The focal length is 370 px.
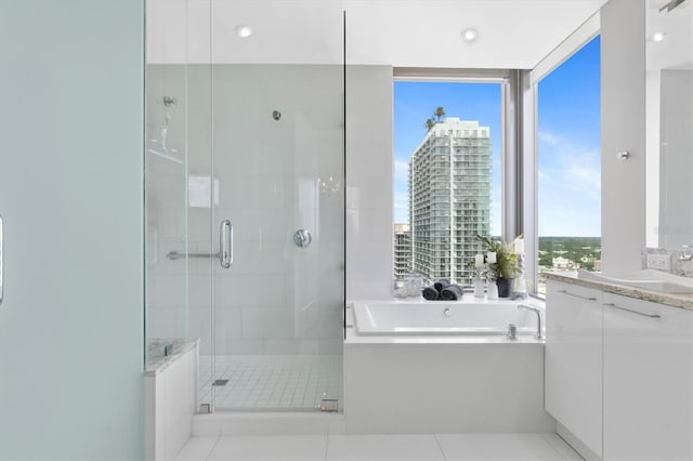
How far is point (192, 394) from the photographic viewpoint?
202 cm

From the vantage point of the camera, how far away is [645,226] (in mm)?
2016

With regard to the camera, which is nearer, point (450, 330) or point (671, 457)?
point (671, 457)

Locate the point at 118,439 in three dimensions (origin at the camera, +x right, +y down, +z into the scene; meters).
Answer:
(-0.90, 0.83, 1.46)

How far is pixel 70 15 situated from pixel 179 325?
4.85ft

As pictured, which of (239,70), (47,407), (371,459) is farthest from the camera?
(239,70)

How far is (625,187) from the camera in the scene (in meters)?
2.19

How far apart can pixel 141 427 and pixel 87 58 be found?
149 centimetres

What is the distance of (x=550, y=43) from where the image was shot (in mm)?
2785

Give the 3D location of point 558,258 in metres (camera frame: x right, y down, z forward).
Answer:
(1.74, 0.23, 3.04)

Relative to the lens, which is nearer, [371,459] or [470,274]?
[371,459]

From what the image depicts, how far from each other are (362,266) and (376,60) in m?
1.71

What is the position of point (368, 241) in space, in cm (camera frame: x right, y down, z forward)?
(19, 10, 313)

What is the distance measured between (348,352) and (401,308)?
1.07 metres

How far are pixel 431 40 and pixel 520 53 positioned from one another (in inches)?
30.0

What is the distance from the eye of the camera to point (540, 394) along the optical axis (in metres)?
1.96

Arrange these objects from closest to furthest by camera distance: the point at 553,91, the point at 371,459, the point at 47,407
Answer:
the point at 47,407 → the point at 371,459 → the point at 553,91

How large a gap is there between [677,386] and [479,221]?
2289 mm

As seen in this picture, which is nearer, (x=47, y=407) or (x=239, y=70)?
(x=47, y=407)

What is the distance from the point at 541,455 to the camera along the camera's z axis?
1.78 metres

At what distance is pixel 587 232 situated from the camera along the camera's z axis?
267cm

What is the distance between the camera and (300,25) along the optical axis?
249 centimetres

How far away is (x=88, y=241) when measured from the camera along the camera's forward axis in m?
1.32
